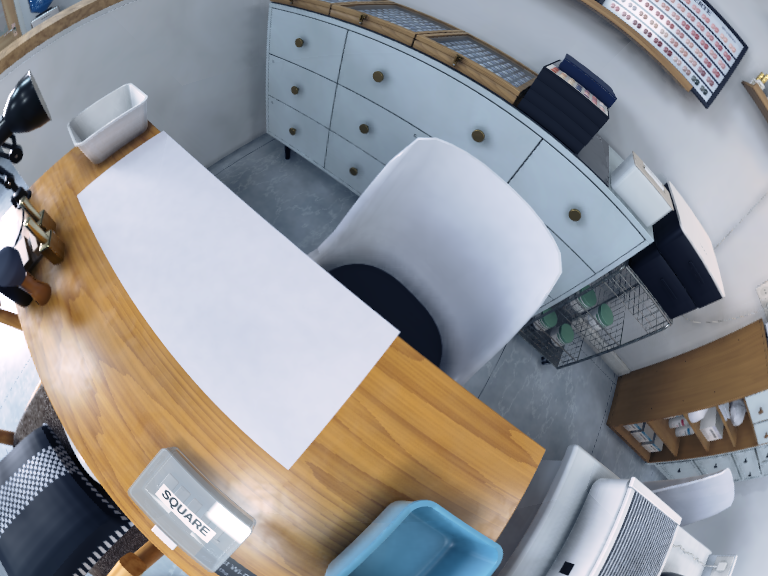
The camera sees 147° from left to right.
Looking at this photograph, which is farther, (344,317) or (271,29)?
(271,29)

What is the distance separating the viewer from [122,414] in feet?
0.742

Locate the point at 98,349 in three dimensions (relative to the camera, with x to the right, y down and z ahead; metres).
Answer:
(-0.352, 0.076, 0.243)

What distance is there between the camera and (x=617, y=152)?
739mm

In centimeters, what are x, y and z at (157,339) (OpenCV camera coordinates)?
(-26.4, 6.0, 27.5)

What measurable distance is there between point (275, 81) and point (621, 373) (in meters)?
2.325

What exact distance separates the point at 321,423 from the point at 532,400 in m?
1.212

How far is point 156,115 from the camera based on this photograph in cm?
80.0

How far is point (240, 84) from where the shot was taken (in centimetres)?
105.1

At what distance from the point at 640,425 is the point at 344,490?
177.3 cm

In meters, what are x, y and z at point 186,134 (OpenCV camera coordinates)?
(-0.879, -0.683, 1.005)

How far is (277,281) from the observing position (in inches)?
13.55

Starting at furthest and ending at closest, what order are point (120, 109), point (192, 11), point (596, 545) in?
point (192, 11) > point (120, 109) > point (596, 545)

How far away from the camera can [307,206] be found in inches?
51.53

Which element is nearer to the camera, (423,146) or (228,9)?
(423,146)

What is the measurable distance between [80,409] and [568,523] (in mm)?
705

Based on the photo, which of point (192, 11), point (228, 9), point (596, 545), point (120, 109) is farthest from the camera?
point (228, 9)

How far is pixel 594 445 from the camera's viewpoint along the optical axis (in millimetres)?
1147

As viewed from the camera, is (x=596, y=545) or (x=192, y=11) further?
(x=192, y=11)

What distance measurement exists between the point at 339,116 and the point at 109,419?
1053 mm

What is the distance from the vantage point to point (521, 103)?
0.579 m

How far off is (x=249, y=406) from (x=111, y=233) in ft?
1.078

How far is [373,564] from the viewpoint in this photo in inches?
8.97
